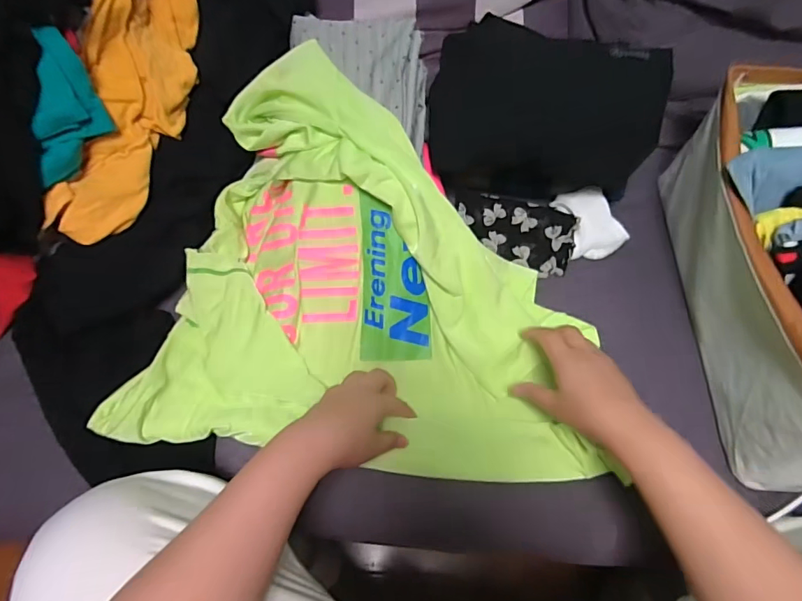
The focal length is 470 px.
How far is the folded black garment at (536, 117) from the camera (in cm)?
64.1
